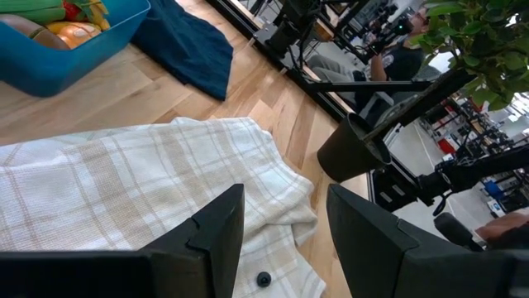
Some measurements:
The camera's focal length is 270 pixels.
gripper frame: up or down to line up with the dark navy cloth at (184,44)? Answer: up
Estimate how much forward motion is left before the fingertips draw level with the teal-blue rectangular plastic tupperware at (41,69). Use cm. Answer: 13.7
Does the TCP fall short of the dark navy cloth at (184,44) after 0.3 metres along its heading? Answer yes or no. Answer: yes
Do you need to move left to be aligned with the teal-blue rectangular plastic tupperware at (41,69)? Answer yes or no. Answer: yes
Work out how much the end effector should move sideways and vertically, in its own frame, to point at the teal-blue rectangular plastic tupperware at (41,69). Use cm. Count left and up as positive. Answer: [20.1, 4.4]
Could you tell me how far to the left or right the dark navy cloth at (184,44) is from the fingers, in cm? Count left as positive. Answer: 14.7
